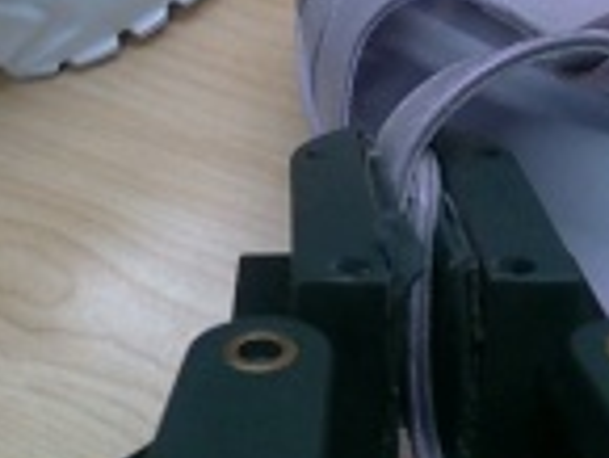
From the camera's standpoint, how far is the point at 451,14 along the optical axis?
0.131 m

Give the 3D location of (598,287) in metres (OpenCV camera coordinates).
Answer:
(0.036, 0.007, 0.113)

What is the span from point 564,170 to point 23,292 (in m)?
0.122

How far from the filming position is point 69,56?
0.226 meters

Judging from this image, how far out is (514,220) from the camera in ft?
0.279

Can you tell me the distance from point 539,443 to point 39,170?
0.163 meters

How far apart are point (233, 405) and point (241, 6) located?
18.0 centimetres

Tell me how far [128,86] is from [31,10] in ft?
0.095

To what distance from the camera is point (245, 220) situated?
197mm

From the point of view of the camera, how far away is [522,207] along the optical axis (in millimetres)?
87

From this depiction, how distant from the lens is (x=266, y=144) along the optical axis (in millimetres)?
207

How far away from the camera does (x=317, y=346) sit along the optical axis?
0.072 m

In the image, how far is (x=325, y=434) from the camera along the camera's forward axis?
6.3 cm

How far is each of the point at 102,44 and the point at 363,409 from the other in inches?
6.61

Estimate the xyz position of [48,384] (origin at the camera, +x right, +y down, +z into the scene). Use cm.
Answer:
(-5.1, 3.1, 18.6)

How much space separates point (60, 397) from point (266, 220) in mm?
54

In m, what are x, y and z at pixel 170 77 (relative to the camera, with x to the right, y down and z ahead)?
(-0.033, -0.038, 0.224)

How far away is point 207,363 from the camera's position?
7.1 centimetres
